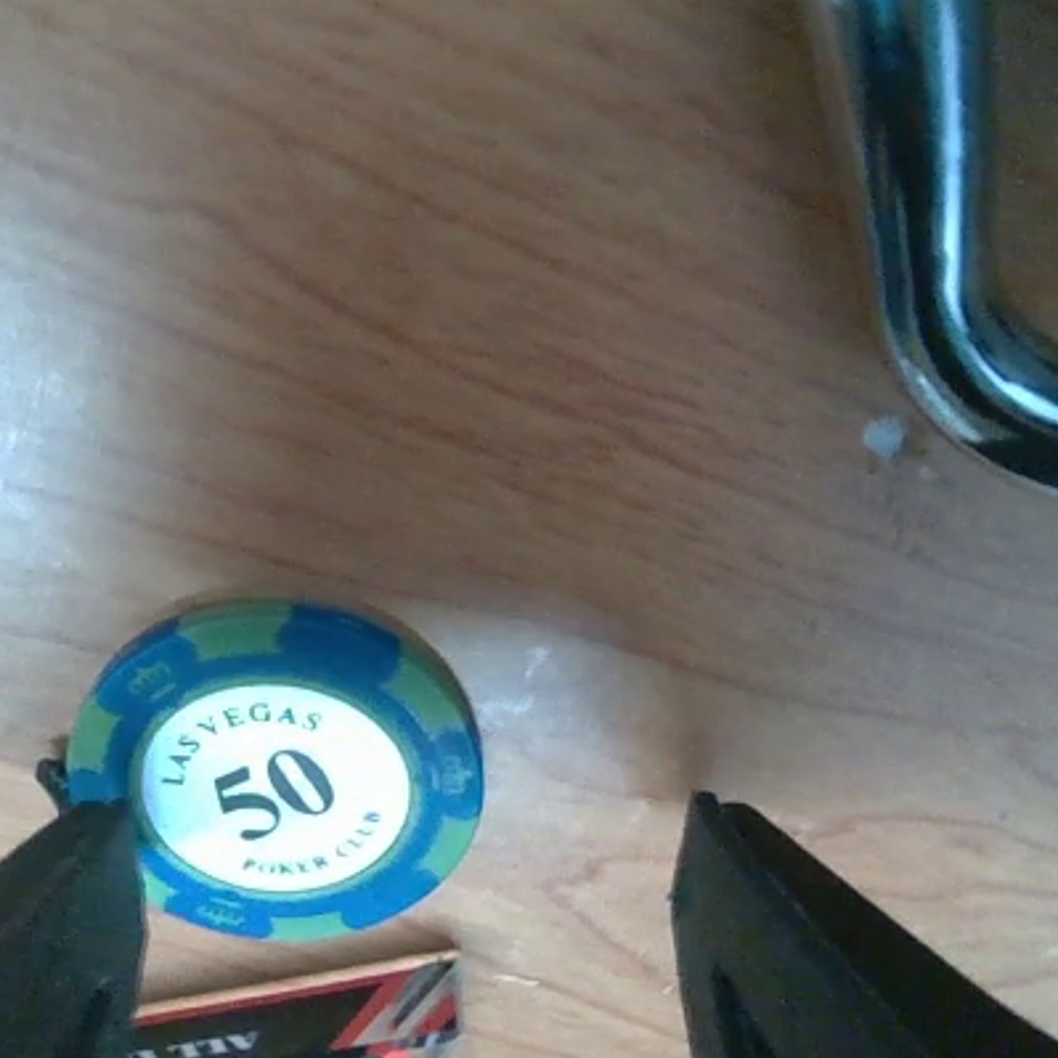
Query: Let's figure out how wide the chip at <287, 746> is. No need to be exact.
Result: The physical width of the chip at <287, 746> comes out to 0.04 metres.
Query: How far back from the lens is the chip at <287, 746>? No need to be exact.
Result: From where the picture was taken, the chip at <287, 746> is about 0.09 metres away.
